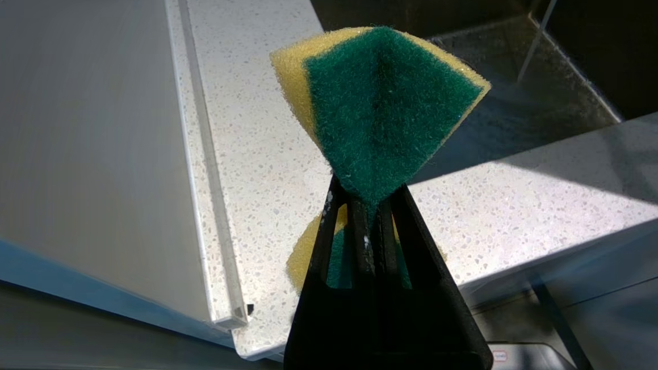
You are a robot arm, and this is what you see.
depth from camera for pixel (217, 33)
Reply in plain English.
Estimated at 47.5 centimeters.

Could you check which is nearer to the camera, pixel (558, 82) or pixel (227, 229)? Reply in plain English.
I'd say pixel (227, 229).

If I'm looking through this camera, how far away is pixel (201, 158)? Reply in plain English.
I'd say 32.8 centimeters.

